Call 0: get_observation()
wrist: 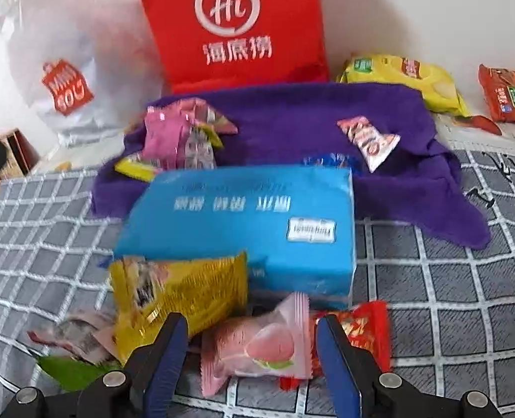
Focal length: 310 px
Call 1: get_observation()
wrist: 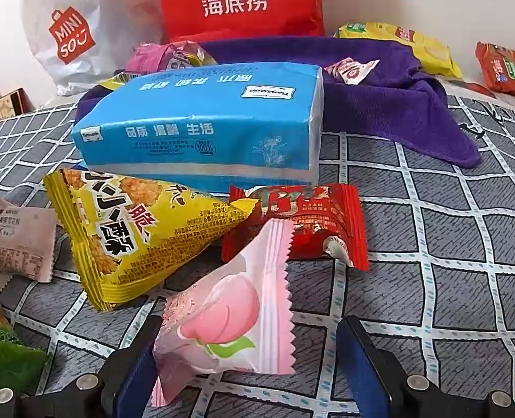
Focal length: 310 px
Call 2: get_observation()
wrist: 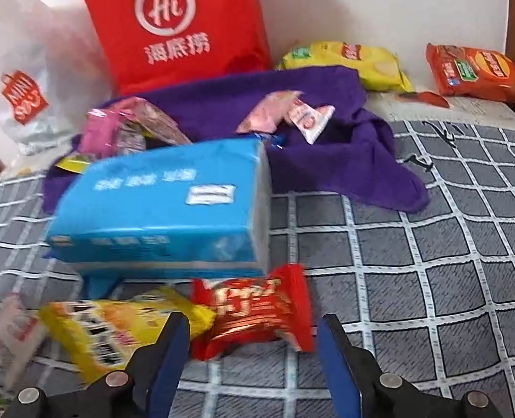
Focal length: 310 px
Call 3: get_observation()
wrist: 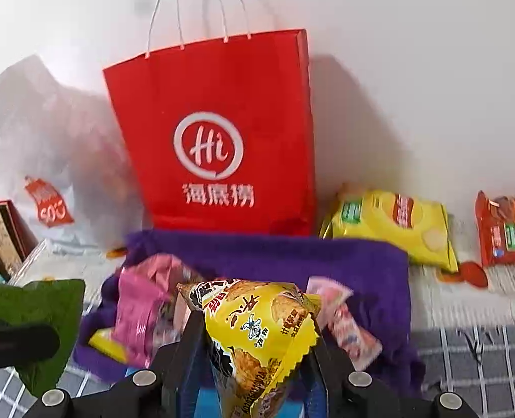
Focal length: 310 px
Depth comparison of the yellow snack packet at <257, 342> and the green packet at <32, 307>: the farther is the green packet.
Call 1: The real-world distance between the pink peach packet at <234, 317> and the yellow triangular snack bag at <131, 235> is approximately 2.3 inches.
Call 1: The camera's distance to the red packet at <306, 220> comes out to 5.1 inches.
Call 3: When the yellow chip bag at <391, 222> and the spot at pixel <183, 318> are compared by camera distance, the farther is the yellow chip bag at <391, 222>.
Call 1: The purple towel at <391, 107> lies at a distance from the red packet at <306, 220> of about 5.3 inches.
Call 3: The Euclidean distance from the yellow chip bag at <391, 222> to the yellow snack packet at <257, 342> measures 13.4 inches.
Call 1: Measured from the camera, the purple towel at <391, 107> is 8.0 inches away.
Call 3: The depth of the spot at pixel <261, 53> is 10.6 inches.
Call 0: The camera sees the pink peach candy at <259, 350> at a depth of 5.9 inches.
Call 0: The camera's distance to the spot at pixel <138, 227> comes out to 7.9 inches.
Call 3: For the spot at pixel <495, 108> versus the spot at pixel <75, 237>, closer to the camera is the spot at pixel <495, 108>.
